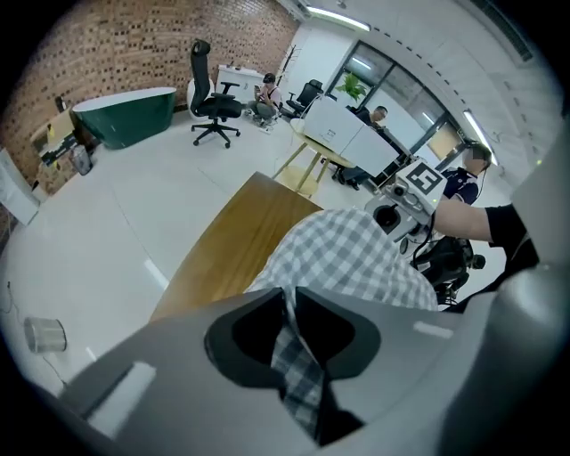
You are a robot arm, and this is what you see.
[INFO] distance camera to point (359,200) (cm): 186
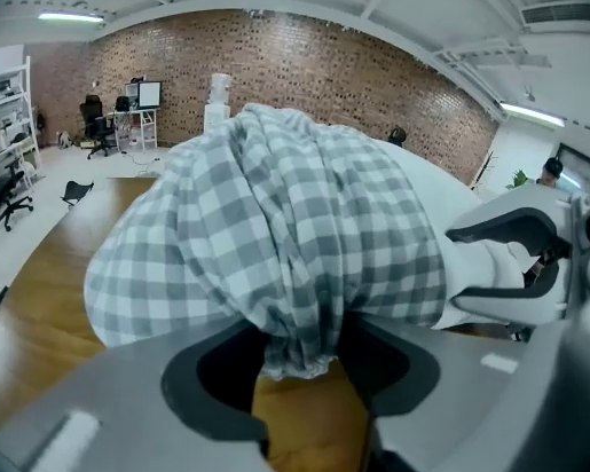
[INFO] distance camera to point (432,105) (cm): 209
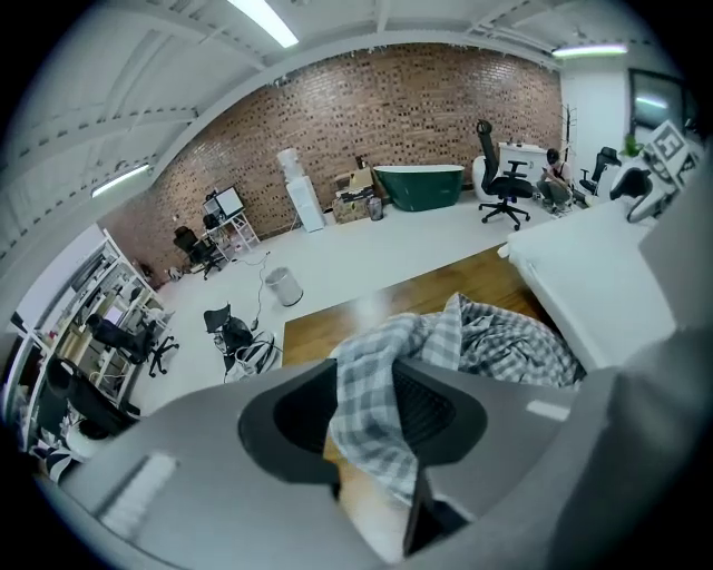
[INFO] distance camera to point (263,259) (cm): 236
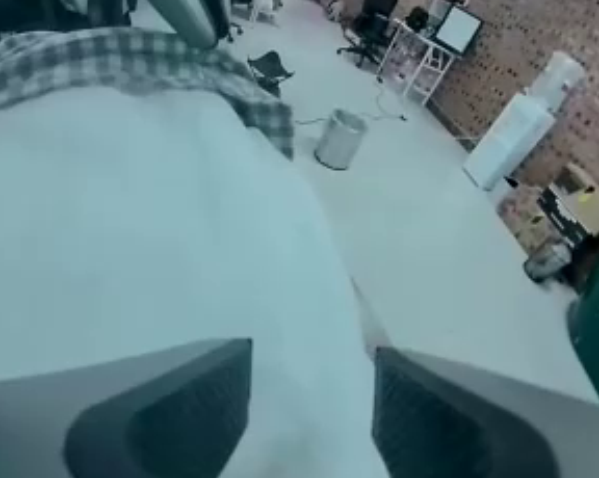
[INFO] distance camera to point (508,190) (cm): 221
